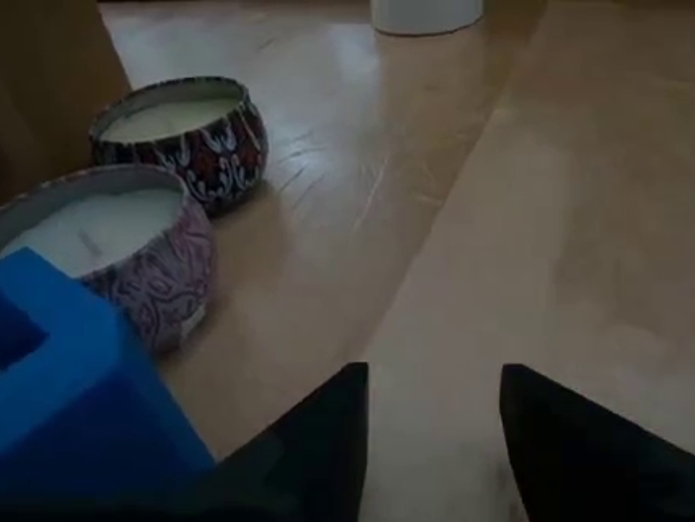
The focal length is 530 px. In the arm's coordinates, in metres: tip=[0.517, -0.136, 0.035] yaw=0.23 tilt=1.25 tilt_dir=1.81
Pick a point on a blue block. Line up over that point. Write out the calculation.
Blue block: at (25, 388)
Where the gripper would land: (430, 440)
Offset right in the image ~ -0.062 m
Offset up in the image ~ -0.023 m (as if seen from straight overhead; perspective puts the point's pixel above the landing spot)
Image right, in the arm's axes = (cos(yaw), sin(yaw)) = (cos(0.23), sin(0.23)) = (0.974, 0.228)
Image up, in the arm's axes = (-sin(yaw), cos(yaw)) = (-0.228, 0.974)
Move = offset right * image right + offset up * image up = -0.062 * (0.974, 0.228) + (-0.023) * (-0.228, 0.974) = (-0.055, -0.037) m
Target = tip + move = (0.517, -0.136) + (-0.055, -0.037) = (0.462, -0.173) m
Length of the move = sqrt((-0.055)**2 + (-0.037)**2) = 0.066 m
Lined up before moving (within 0.02 m)? 0.066 >= 0.02, so no
